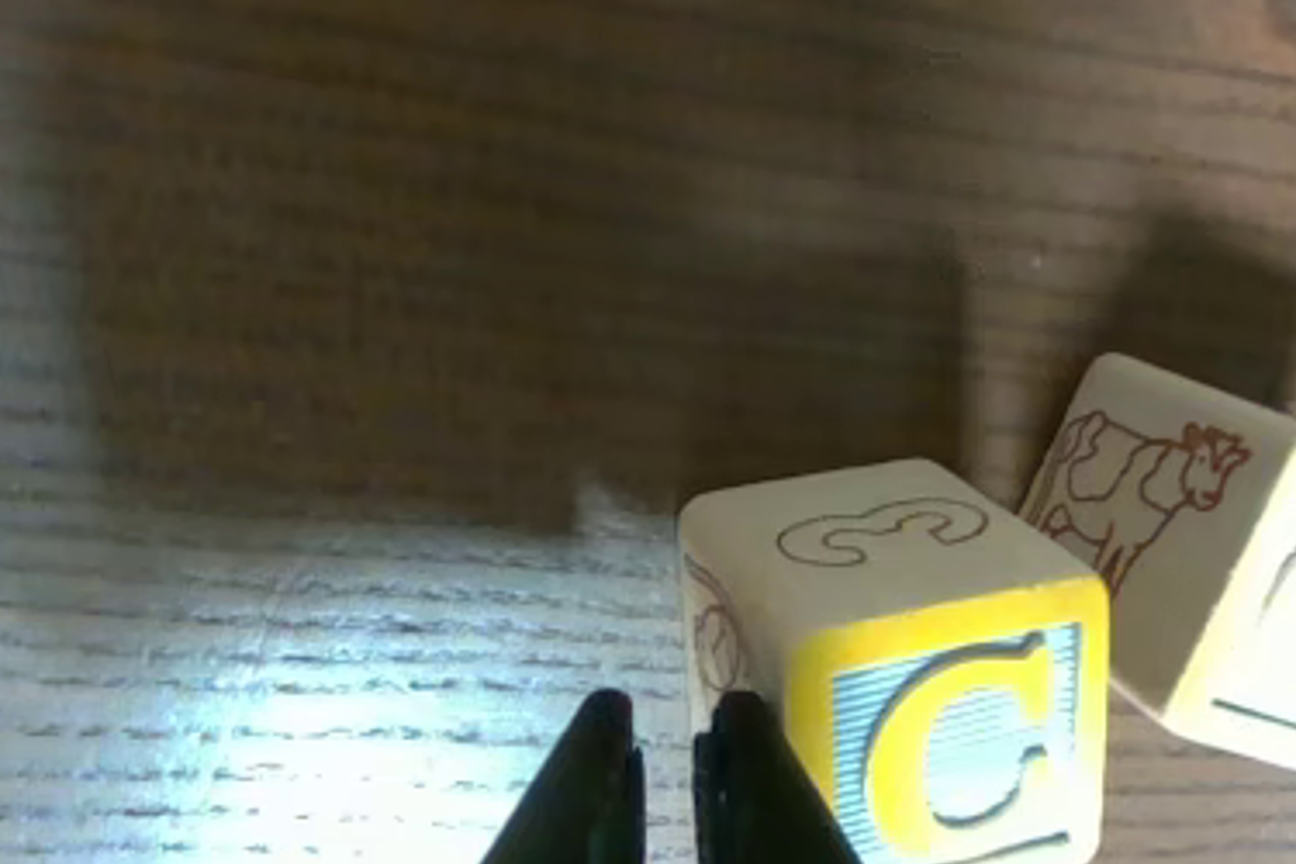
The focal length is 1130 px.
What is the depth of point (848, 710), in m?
0.088
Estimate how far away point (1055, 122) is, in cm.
11.6
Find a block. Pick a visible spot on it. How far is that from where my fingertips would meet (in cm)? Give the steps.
Where the fingertips would meet: at (650, 757), depth ~ 9.5 cm
Block: at (886, 606), depth ~ 9.0 cm
Forward = object depth - fingertip depth = 9.0 - 9.5 = -0.5 cm
Right of the fingertips ~ 1.9 cm
Down from the fingertips ~ -1.4 cm
Distance = sqrt(forward**2 + right**2 + down**2) = sqrt((-0.5)**2 + 1.9**2 + (-1.4)**2) = 2.4 cm
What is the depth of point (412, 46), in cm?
9.8
